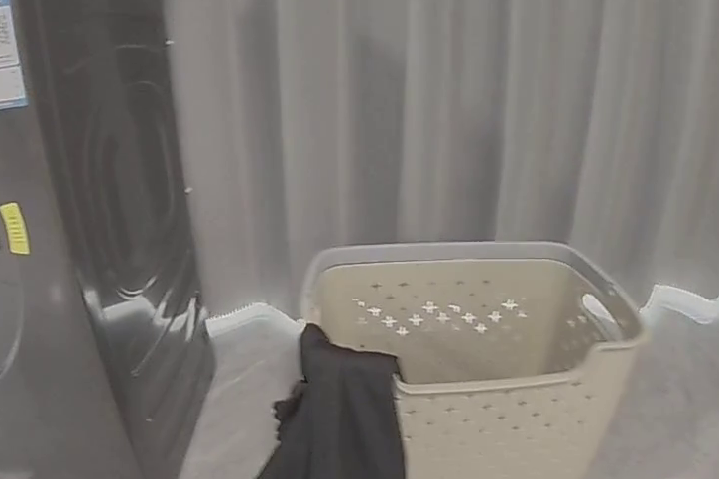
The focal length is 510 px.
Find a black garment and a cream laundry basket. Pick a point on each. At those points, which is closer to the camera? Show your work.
Black garment: pixel (339, 440), depth: about 47.7 cm
Cream laundry basket: pixel (511, 340), depth: about 76.3 cm
Comparison: 47.7 < 76.3
Answer: black garment
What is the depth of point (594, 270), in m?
0.63
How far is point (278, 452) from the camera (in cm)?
53.8
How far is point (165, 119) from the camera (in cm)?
74.1
